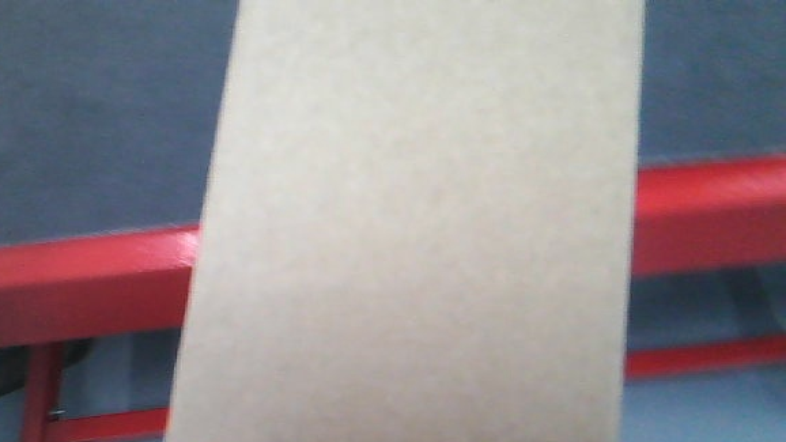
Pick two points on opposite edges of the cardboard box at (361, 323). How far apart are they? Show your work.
Real size ≈ 5.6 cm
Edge pixels: (187, 312), (625, 342)
Size in pixels = √((625 - 187)² + (342 - 312)²) = 439 px
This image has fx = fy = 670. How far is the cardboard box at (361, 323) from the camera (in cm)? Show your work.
Distance from the camera = focal length × real size / size in pixels = 670 × 5.6 / 439 = 8.5 cm
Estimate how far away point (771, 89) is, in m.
0.48
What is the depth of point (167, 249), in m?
0.46
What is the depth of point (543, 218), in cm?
8.4
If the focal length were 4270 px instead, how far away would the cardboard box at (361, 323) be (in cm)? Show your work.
Distance from the camera = focal length × real size / size in pixels = 4270 × 5.6 / 439 = 54.5 cm
